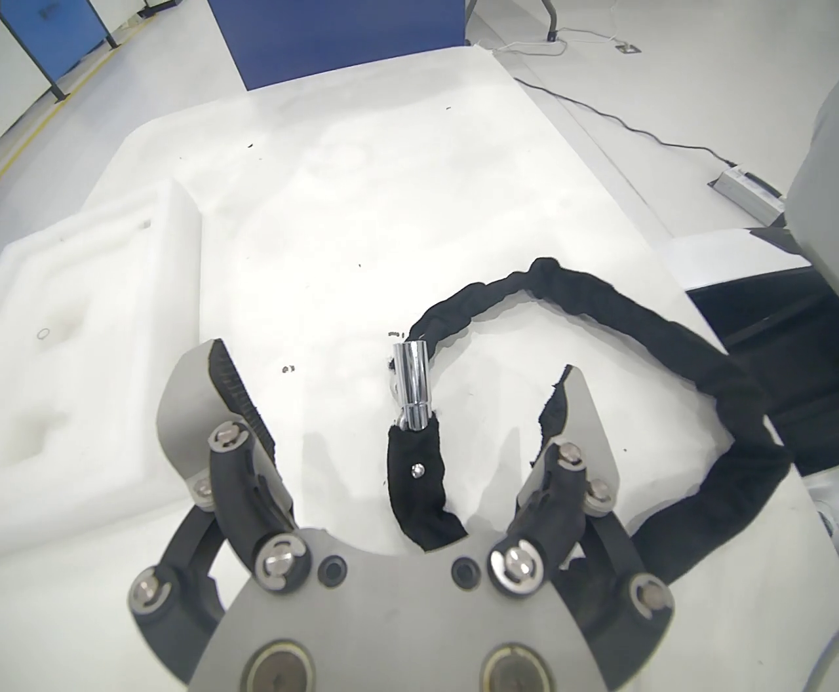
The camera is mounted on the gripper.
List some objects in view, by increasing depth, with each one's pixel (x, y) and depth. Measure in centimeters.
- white foam block: [99, 307], 23.7 cm
- blue cabinet: [269, 42], 48.8 cm

